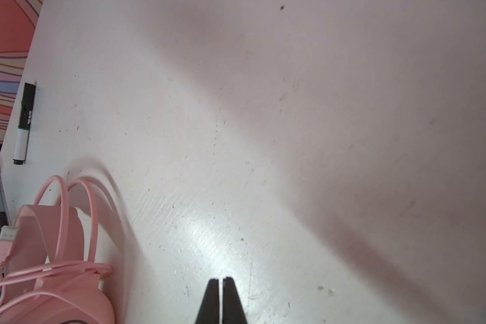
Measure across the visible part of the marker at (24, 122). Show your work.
Real size ≈ 14.5 cm
Opposite edges: (18, 164), (30, 84)
Size in the image = sqrt((30 - 18)^2 + (164 - 84)^2) = 81 px
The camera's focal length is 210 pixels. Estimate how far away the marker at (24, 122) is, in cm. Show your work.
Distance = focal length * real size / size in the image = 210 * 14.5 / 81 = 37.6 cm
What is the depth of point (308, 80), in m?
0.133
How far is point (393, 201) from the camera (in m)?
0.106
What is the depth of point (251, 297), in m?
0.143
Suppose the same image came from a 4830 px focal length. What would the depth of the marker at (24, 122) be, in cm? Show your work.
Distance = focal length * real size / size in the image = 4830 * 14.5 / 81 = 864.6 cm
